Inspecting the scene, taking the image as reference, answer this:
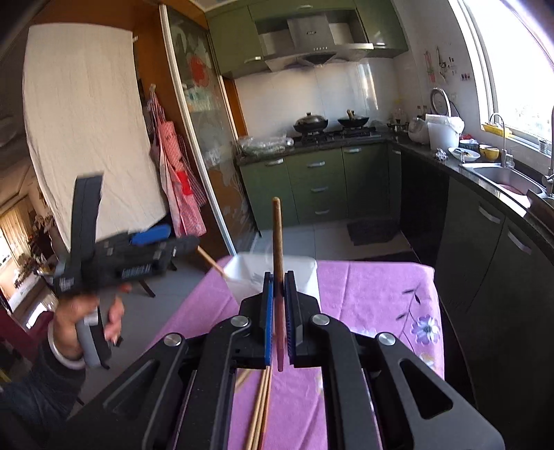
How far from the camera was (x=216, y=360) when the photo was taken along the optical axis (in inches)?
2.40

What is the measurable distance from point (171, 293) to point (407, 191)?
2.060 meters

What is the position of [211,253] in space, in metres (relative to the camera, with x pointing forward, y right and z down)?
(1.584, -0.494, 0.193)

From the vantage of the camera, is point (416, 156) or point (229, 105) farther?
point (229, 105)

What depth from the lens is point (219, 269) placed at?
323mm

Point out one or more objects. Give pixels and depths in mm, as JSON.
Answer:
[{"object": "upright chopstick", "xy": [277, 235], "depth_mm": 144}, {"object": "blurred holder", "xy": [242, 270], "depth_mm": 327}]

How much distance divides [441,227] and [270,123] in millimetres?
1819

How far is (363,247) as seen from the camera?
1.619 meters

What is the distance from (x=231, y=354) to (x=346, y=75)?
7.790 ft

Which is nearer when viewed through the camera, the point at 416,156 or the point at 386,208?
the point at 416,156

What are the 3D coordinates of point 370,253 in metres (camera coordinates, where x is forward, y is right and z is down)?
(1.529, 0.738, 0.197)

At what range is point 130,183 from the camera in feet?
3.237

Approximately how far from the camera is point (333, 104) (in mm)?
1831

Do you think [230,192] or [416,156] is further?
[230,192]

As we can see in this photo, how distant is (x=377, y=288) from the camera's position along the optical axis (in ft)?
1.334

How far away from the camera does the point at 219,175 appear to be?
1468 mm

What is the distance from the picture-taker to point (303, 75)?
1.723 m

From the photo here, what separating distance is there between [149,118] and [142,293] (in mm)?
1568
